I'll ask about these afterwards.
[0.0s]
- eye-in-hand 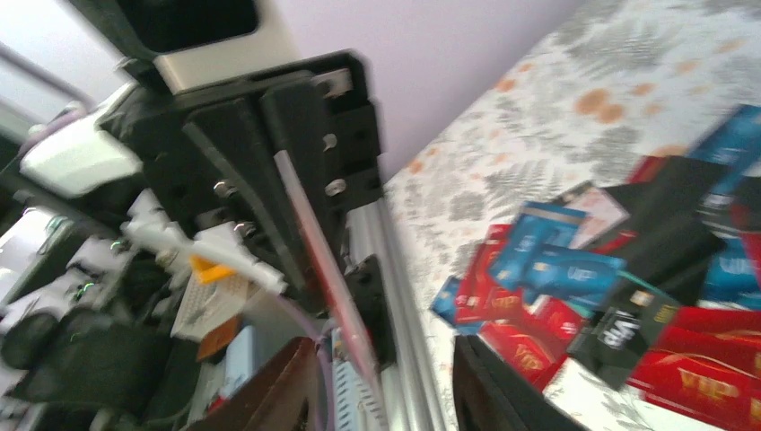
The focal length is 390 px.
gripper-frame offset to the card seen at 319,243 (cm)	left by 2.0; up by 1.8; forward by 2.3
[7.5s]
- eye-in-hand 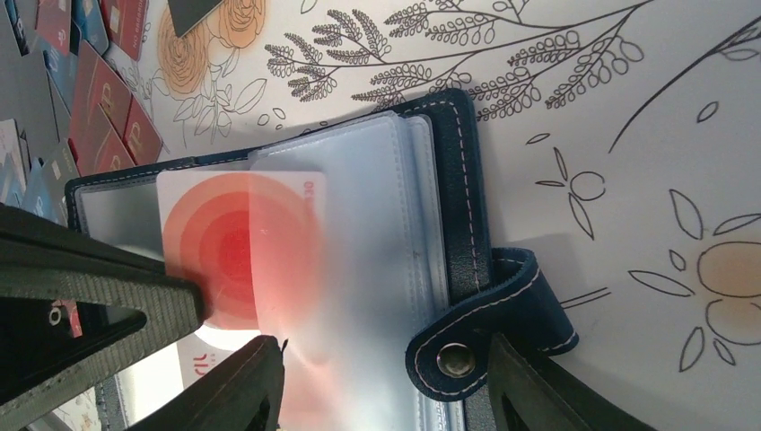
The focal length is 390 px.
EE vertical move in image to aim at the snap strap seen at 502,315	up
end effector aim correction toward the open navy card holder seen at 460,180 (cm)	right by 1.6; up by 4.0
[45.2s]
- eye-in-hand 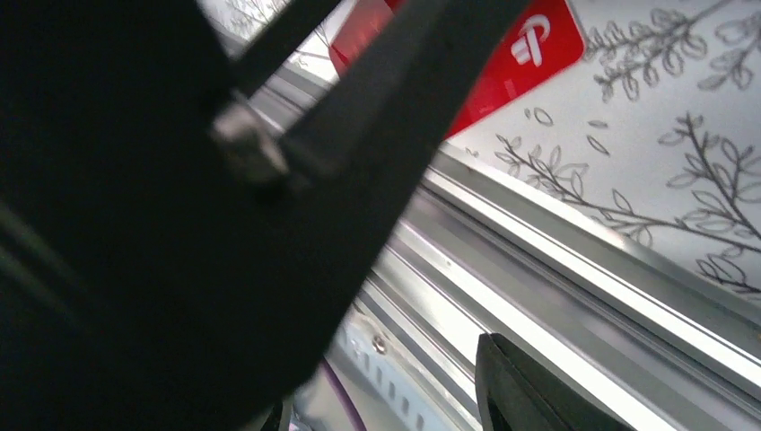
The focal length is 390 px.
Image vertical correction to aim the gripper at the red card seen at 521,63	up
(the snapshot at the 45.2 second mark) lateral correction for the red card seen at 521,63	right
